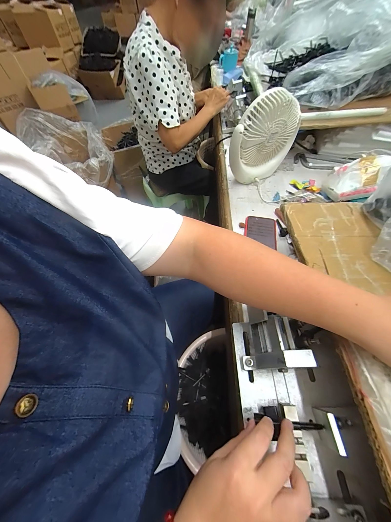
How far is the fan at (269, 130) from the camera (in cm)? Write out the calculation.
Edges: (289, 92), (237, 182)
Actual size ≈ 28.7 cm
Size in pixels = √((289 - 237)² + (182 - 92)²) = 104 px
Focal length ≈ 190 px
Depth = focal length · actual size / size in pixels = 190 · 28.7 / 104 = 52.4 cm
